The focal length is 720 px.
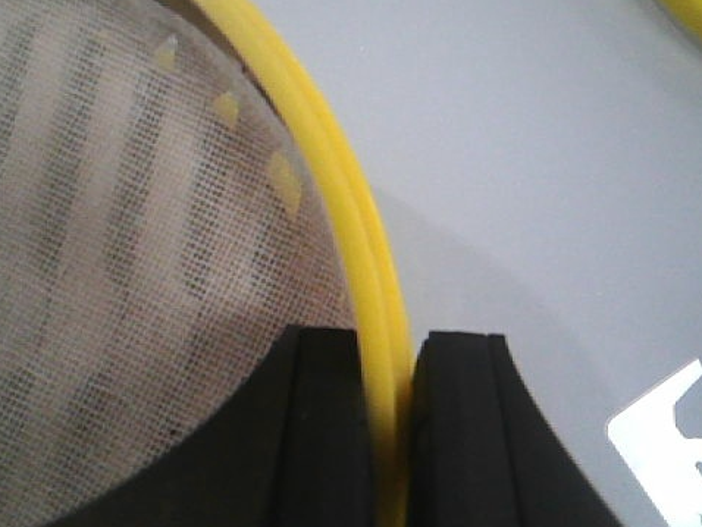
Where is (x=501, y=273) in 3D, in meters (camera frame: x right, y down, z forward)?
(0.052, 0.004, 0.248)

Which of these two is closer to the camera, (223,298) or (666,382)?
(223,298)

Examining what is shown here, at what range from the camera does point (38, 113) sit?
6.21 inches

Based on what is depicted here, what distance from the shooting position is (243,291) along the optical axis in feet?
0.48

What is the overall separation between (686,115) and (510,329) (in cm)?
10.1

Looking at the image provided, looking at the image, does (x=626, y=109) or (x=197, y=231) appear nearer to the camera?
(x=197, y=231)

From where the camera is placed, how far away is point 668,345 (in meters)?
0.24

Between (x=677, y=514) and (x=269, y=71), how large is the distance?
0.21m

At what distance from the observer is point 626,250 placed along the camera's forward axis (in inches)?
9.71

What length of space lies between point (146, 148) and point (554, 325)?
0.501 ft

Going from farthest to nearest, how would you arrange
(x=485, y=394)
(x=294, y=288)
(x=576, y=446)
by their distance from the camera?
(x=576, y=446), (x=294, y=288), (x=485, y=394)

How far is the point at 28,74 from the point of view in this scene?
0.16m

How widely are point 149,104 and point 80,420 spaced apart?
6.7 centimetres

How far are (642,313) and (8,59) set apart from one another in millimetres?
203

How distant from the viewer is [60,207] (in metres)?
0.16

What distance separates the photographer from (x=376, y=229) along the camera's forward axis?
0.353ft

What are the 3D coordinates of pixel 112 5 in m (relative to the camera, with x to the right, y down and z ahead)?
(-0.048, -0.052, 0.147)

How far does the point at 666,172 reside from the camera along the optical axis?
0.817 feet

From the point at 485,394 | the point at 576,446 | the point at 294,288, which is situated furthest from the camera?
the point at 576,446

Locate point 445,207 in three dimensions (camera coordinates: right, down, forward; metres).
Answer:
(0.034, -0.020, 0.252)

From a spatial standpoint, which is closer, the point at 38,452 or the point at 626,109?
the point at 38,452

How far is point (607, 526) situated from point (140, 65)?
12.3 cm

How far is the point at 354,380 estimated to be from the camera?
0.10 m
